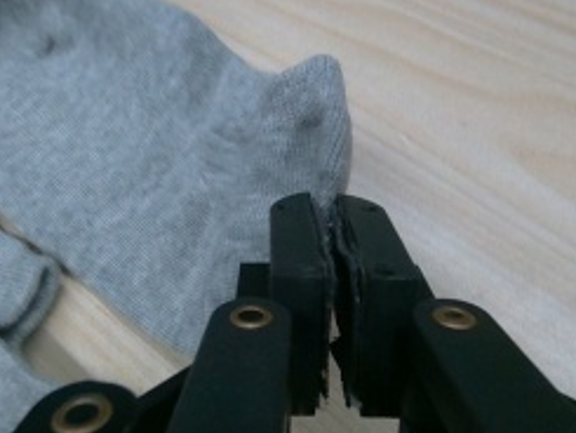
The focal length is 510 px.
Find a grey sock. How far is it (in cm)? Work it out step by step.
Position in the image: (132, 144)
Endpoints: (19, 230), (204, 26)
Size in pixels = sqrt((204 - 19)**2 + (230 - 26)**2) = 275 px
True size ~ 7.8 cm
Distance = focal length * true size / size in pixels = 510 * 7.8 / 275 = 14.5 cm
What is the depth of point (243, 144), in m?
0.125
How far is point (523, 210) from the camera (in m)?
0.133
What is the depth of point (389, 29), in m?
0.166
